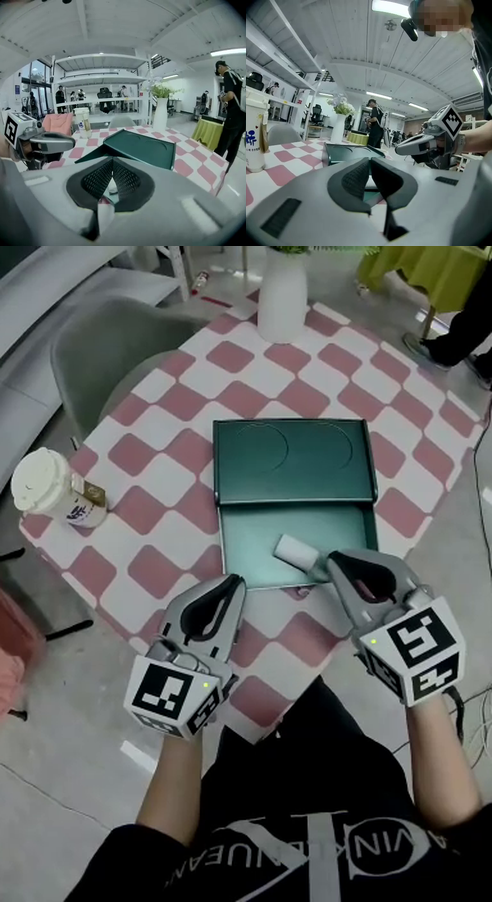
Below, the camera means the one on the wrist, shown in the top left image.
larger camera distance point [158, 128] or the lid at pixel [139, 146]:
Point [158, 128]
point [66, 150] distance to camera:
5.3 inches
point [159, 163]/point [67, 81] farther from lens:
Point [67, 81]
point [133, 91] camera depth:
165.9 inches
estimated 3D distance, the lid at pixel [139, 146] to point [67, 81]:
61.4 inches
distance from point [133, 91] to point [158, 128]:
166.4 inches
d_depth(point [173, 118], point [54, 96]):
81.2 inches
